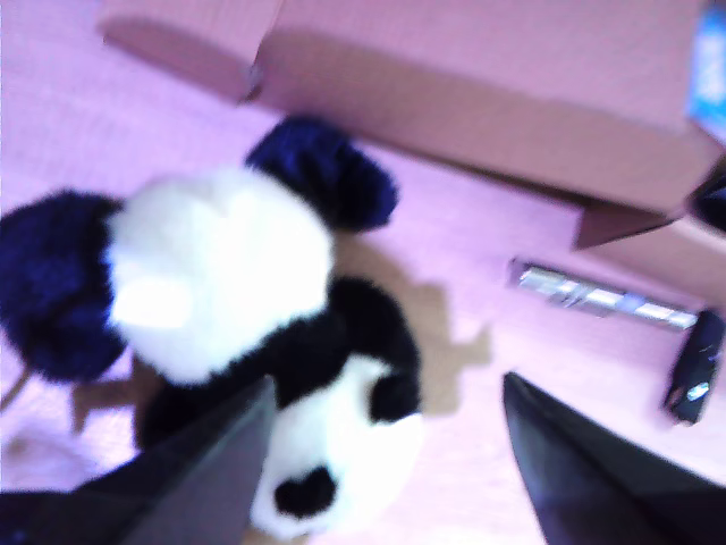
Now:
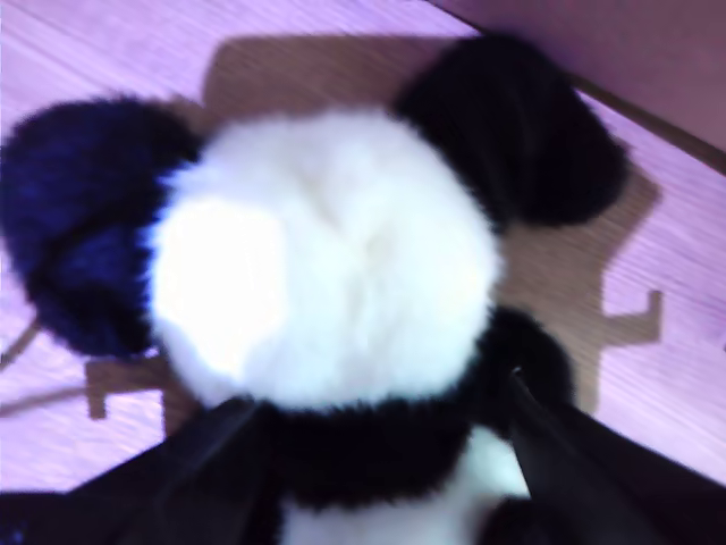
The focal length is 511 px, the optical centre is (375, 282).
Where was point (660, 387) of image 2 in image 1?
[481, 317]
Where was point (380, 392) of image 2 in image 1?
[269, 325]
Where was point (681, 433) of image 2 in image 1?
[505, 345]
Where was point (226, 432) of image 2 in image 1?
on the gripper
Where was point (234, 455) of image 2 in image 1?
on the gripper
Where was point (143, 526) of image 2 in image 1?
on the gripper
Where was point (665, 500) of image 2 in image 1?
on the gripper
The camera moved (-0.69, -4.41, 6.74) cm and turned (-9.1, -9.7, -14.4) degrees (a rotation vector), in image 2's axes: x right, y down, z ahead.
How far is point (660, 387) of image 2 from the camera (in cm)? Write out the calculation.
Match in image 1: (481, 317)
Lens distortion: small
With the camera's turn undone = (481, 317) rotated by (9.1, 9.7, 14.4) degrees = (572, 274)
Parallax in y = 274 - 387 = -113 px
Pixels from centre = 274 - 282 = -8 px
Depth = (focal length * move down - pixels from centre * move ahead) / parallax = (511 * (-4.41) - (-8) * 6.74) / (-113) = (-2253.51 - (-53.92)) / (-113) = -2199.59 / (-113) = 19.5 cm
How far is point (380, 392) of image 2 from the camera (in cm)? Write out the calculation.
Match in image 1: (269, 325)
Lens distortion: small
With the camera's turn undone = (269, 325) rotated by (9.1, 9.7, 14.4) degrees = (359, 228)
Parallax in y = 228 - 392 = -164 px
Pixels from centre = 228 - 282 = -54 px
Depth = (focal length * move down - pixels from centre * move ahead) / parallax = (511 * (-4.41) - (-54) * 6.74) / (-164) = (-2253.51 - (-363.96)) / (-164) = -1889.55 / (-164) = 11.5 cm
